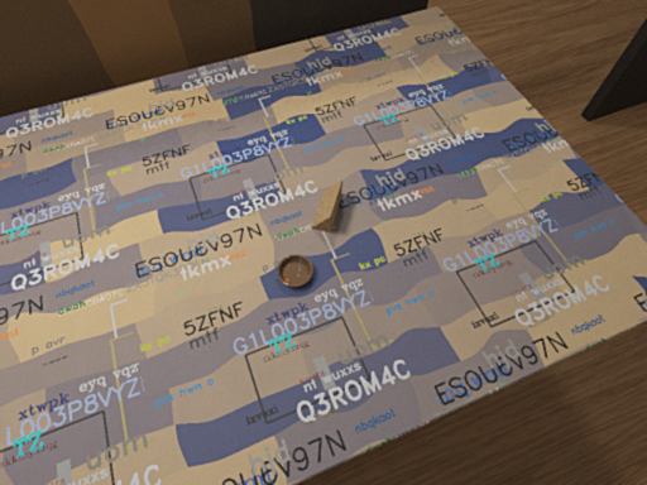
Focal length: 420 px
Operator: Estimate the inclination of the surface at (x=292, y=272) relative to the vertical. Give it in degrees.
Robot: 89
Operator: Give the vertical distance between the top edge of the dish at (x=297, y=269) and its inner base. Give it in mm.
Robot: 10
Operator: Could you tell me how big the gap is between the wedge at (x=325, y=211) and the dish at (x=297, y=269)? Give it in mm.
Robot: 60
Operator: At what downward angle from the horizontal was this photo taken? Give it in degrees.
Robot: 60
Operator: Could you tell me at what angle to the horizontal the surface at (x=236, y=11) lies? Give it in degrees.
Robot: 90
